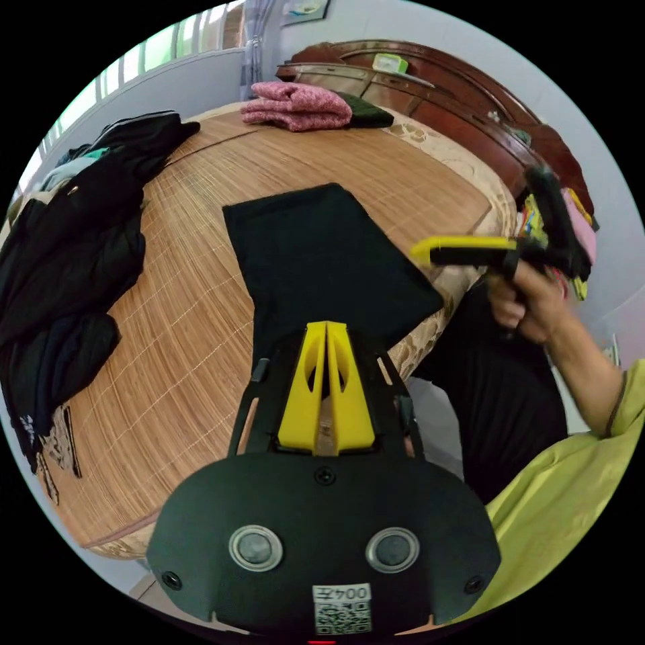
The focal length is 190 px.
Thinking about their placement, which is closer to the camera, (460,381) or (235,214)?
(235,214)

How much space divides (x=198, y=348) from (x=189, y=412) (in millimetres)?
68

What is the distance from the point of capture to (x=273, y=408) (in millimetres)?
70

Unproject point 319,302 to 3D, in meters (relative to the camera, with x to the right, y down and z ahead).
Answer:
(-0.004, -0.025, 0.186)

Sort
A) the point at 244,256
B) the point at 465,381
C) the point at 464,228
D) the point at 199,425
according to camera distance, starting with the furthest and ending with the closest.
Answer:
the point at 464,228
the point at 465,381
the point at 244,256
the point at 199,425

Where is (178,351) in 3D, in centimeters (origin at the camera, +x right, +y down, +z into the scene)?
(-15.8, 2.5, 17.0)

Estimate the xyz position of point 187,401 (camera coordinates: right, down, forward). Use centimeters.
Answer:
(-13.9, 7.4, 15.5)

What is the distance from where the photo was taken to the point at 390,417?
6.7 centimetres

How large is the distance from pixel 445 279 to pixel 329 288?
7.43 inches

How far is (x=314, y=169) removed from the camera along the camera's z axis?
0.985 feet

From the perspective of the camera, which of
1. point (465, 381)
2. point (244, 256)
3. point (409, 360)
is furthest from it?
point (465, 381)

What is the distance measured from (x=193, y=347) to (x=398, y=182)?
0.479 meters

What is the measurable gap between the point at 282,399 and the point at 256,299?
0.127 m

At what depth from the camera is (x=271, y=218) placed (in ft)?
0.666

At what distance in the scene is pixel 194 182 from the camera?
0.260 m

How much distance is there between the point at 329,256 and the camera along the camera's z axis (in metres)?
0.202

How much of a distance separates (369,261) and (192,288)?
0.214 metres

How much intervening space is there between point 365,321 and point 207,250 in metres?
0.220

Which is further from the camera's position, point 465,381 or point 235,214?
point 465,381

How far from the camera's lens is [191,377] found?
0.537 ft

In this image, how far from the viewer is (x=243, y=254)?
0.608 ft

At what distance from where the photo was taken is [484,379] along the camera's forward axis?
0.719 ft

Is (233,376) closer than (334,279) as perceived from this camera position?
Yes
